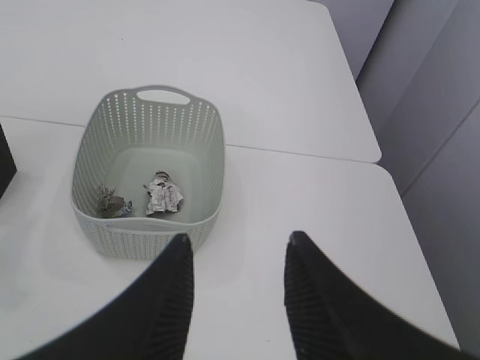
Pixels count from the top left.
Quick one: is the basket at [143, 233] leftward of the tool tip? Yes.
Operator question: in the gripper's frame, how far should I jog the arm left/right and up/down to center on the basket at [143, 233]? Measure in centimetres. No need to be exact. 9 to the left, then 14 down
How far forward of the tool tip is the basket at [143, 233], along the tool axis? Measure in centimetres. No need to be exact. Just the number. 20
